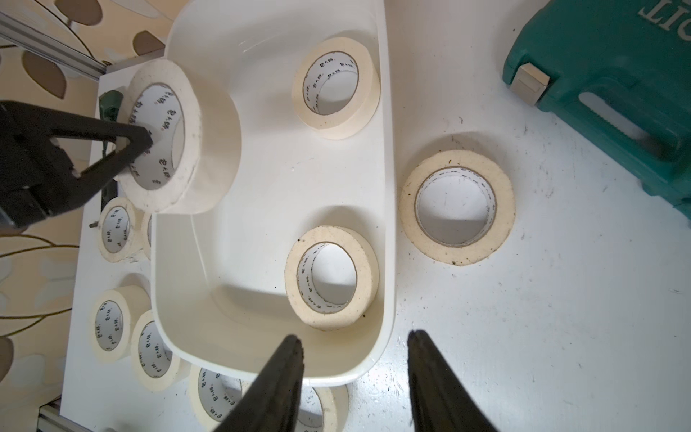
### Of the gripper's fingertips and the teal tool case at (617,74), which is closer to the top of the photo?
The teal tool case at (617,74) is nearer the top of the photo than the gripper's fingertips.

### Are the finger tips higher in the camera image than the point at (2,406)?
Yes.

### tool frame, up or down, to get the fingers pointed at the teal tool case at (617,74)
Move the gripper up.

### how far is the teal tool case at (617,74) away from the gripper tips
Estimated at 12.2 inches.

